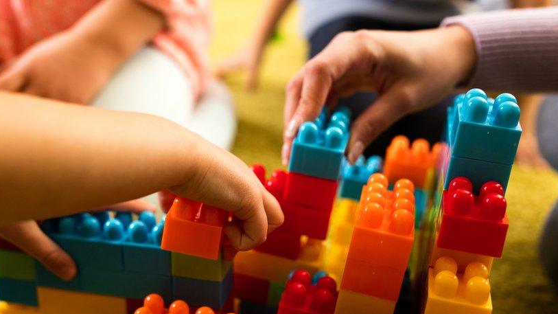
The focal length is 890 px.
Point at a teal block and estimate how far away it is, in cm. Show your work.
Location: (477, 172)
Endpoints: (447, 170), (509, 174)
Apparent size = sqrt((509 - 447)**2 + (174 - 170)**2) = 62 px
Physical size ~ 4.0 cm
Depth = focal length * physical size / apparent size = 890 * 4.0 / 62 = 57.4 cm
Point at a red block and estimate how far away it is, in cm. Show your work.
Location: (473, 218)
Endpoints: (461, 176), (483, 255)
Apparent size = sqrt((483 - 461)**2 + (255 - 176)**2) = 82 px
Physical size ~ 5.0 cm
Depth = focal length * physical size / apparent size = 890 * 5.0 / 82 = 54.3 cm
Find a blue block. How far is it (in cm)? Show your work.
Location: (484, 127)
Endpoints: (452, 106), (517, 147)
Apparent size = sqrt((517 - 452)**2 + (147 - 106)**2) = 77 px
Physical size ~ 4.8 cm
Depth = focal length * physical size / apparent size = 890 * 4.8 / 77 = 55.5 cm
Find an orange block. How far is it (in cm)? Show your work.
Location: (384, 224)
Endpoints: (379, 264), (385, 176)
Apparent size = sqrt((385 - 379)**2 + (264 - 176)**2) = 88 px
Physical size ~ 5.6 cm
Depth = focal length * physical size / apparent size = 890 * 5.6 / 88 = 56.6 cm
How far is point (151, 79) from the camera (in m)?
0.886
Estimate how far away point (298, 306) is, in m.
0.594
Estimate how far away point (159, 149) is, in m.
0.509
